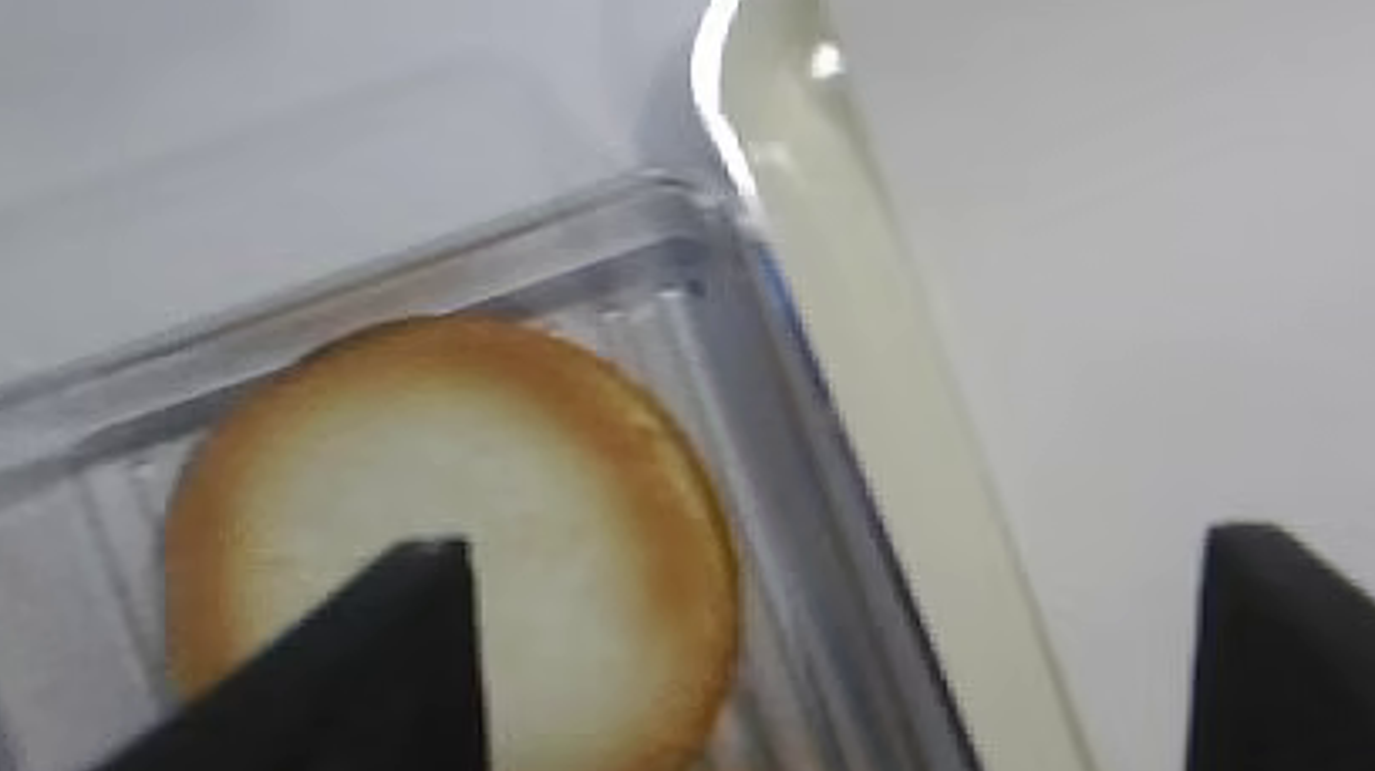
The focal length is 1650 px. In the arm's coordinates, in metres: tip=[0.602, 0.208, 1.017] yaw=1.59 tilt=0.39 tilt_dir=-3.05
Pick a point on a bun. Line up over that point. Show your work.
Bun: at (500, 436)
Spot straight below the gripper: (841, 503)
Offset right in the picture ≈ -0.053 m
Offset up in the picture ≈ 0.014 m
Picture right, in the arm's axes = (cos(yaw), sin(yaw)) = (cos(1.59), sin(1.59)) = (-0.019, 1.000)
Picture up, in the arm's axes = (-sin(yaw), cos(yaw)) = (-1.000, -0.019)
Move = offset right · picture right + offset up · picture up = -0.053 · (-0.019, 1.000) + 0.014 · (-1.000, -0.019) = (-0.013, -0.053) m
New position = tip + move = (0.602, 0.208) + (-0.013, -0.053) = (0.589, 0.155) m
Length of the move = √((-0.013)² + (-0.053)²) = 0.055 m
Already lined up (within 0.02 m)? 0.055 ≥ 0.02, so no
